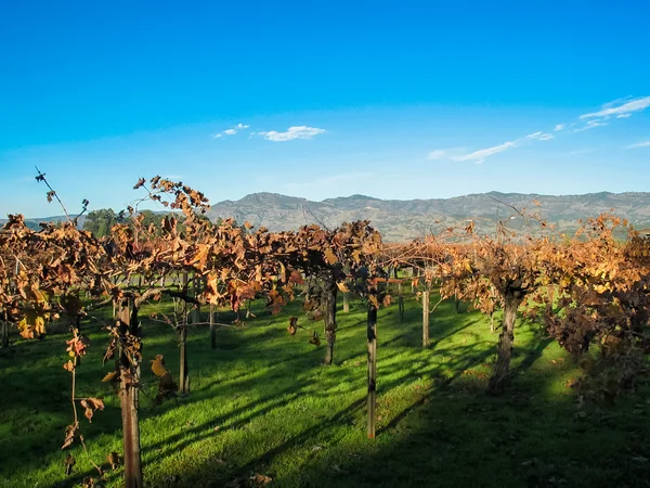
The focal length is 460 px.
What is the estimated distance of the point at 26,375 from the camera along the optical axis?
17.1m

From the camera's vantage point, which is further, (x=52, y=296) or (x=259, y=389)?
(x=259, y=389)

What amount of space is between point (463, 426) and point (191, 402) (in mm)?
8008

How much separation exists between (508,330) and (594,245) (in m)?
5.29

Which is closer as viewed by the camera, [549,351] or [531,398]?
[531,398]

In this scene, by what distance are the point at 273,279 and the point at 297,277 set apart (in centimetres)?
35

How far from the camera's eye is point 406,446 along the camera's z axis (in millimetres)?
10930

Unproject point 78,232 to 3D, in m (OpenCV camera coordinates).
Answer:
(-2.98, -0.14, 5.60)

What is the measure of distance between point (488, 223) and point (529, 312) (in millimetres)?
2743

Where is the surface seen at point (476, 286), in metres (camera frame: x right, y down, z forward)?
(4.90, 1.39, 14.98)

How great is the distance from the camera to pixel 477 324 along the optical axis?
92.9 ft

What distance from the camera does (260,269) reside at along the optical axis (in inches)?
212

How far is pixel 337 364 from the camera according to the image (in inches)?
771

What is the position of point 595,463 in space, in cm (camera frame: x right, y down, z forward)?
(570, 463, 975)

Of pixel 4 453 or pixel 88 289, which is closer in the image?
pixel 88 289

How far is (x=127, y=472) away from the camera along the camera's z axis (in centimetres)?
646

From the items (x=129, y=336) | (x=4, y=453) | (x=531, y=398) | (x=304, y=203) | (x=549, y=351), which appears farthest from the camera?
(x=549, y=351)

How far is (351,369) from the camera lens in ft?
60.8

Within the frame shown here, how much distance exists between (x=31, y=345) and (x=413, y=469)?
21369 millimetres

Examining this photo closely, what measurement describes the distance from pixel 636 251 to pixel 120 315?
631 inches

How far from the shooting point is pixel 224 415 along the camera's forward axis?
13.1 metres

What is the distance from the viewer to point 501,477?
927cm

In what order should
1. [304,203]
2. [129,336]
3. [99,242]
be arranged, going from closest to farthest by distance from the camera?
[129,336]
[99,242]
[304,203]
